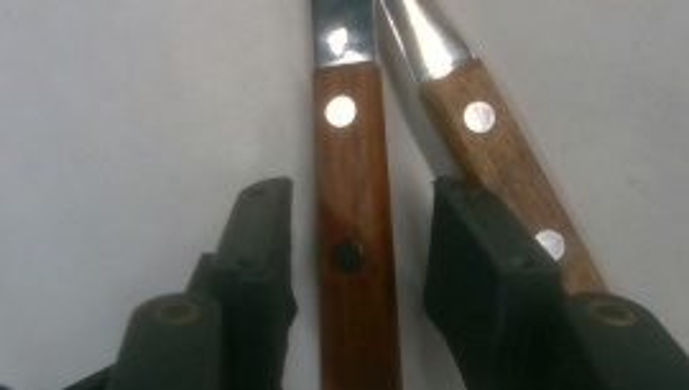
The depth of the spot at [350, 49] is eleven centimetres.
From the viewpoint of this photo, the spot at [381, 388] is ten centimetres away.
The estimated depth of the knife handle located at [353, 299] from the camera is ten centimetres.
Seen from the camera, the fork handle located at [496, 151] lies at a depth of ten centimetres.
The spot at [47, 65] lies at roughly twelve centimetres from the camera.
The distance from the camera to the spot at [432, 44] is eleven centimetres.
